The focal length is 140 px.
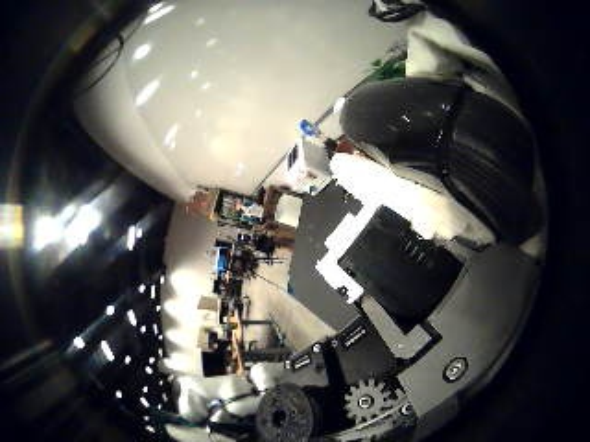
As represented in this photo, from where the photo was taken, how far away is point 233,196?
88.41 inches

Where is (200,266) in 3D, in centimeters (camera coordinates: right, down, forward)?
(-375.4, 192.7, 480.7)

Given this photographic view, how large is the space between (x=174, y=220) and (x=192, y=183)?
13.159ft

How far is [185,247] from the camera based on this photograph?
15.186 feet

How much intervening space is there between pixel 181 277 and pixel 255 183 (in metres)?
5.61

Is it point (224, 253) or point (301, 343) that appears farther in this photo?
point (224, 253)

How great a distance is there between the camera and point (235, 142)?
96.2cm

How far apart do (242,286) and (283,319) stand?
12.819ft

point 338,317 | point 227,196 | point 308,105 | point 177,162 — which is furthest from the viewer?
point 227,196

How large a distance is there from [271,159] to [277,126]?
0.40 meters

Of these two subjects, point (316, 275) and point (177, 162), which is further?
point (177, 162)

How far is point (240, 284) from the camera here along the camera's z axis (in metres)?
5.34

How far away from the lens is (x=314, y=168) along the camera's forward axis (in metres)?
0.59

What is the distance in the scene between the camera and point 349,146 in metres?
0.51

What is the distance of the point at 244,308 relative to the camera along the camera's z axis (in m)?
4.25

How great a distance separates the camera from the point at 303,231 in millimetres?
783

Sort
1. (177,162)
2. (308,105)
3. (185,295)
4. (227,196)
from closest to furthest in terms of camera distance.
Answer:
(308,105)
(177,162)
(227,196)
(185,295)

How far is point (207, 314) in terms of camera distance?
4.57 metres

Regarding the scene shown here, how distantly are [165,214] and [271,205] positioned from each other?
17.433 ft

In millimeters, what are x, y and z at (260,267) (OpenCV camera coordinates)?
(-977, 1487, 3992)

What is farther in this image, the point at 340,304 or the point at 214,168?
the point at 214,168

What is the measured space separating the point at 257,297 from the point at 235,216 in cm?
314.8

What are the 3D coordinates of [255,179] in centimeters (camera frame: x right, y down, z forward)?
(-45.4, -45.9, 160.1)
